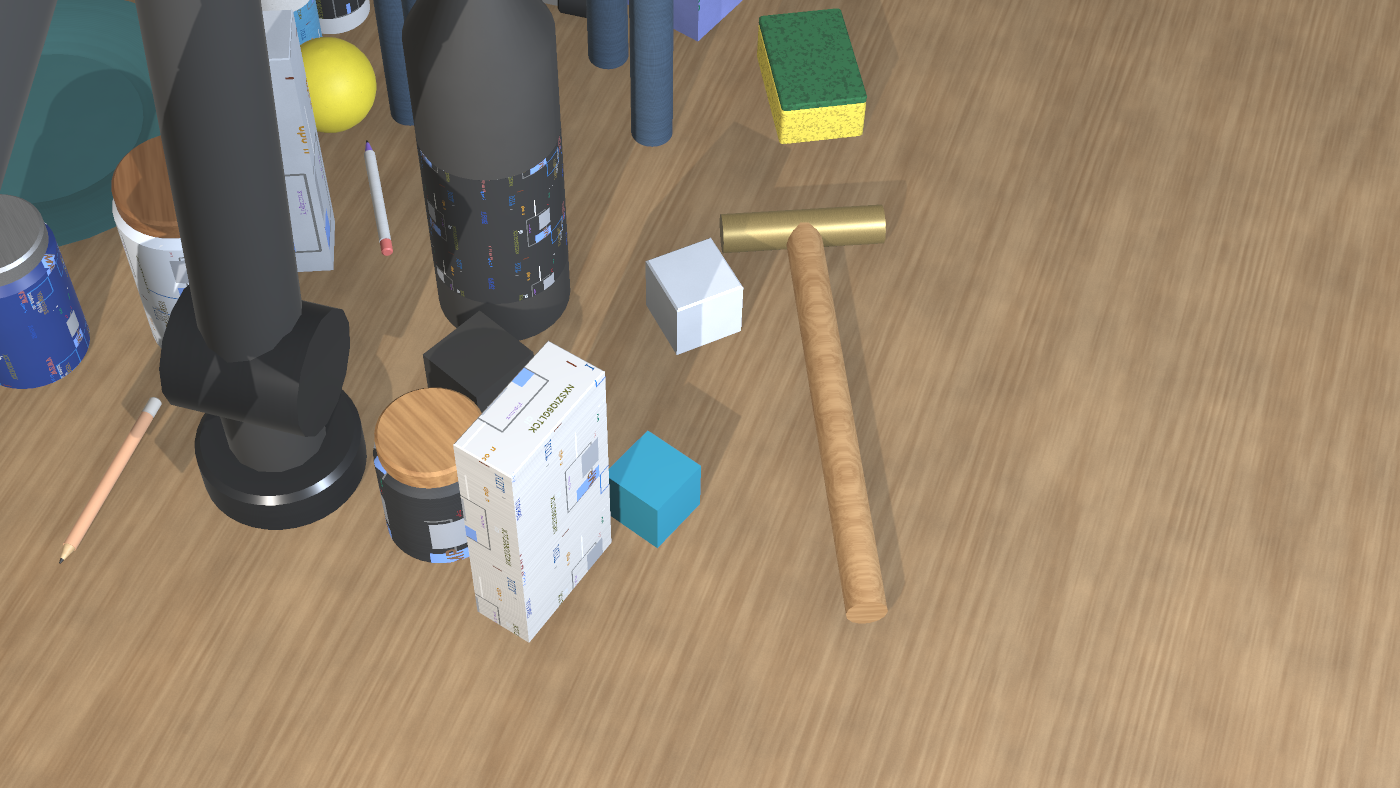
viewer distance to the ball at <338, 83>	1.34 m
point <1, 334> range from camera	1.20 m
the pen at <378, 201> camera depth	1.34 m
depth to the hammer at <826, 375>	1.24 m
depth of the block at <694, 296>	1.25 m
